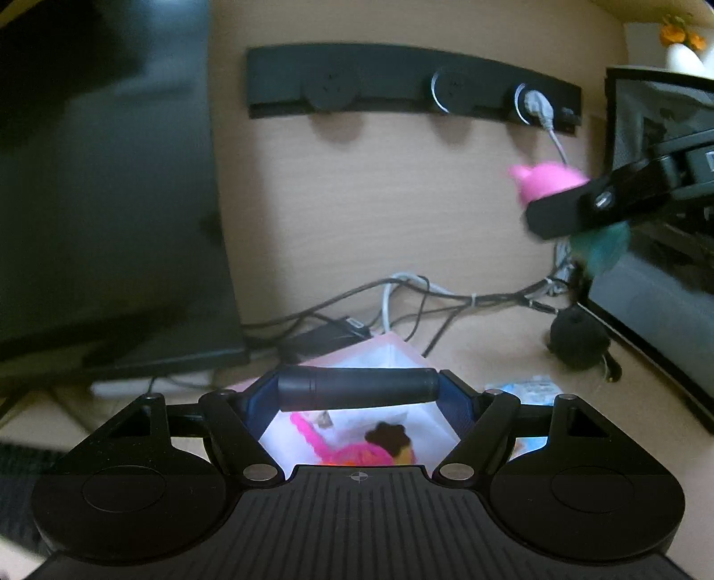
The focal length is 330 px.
[INFO] the black cylinder seen at (357,389) z-depth: 0.137 m
[INFO] estimated 3D distance, the pink-rimmed white box seen at (393,352) to the black socket strip seen at (411,87): 0.308 m
[INFO] viewer distance to the pink-rimmed white box seen at (393,352): 0.363 m
[INFO] the black fuzzy ball seen at (578,341) depth beyond the black monitor seen at (106,191): 0.154 m
[INFO] distance between the black monitor seen at (106,191) and the black cylinder seen at (357,389): 0.246 m
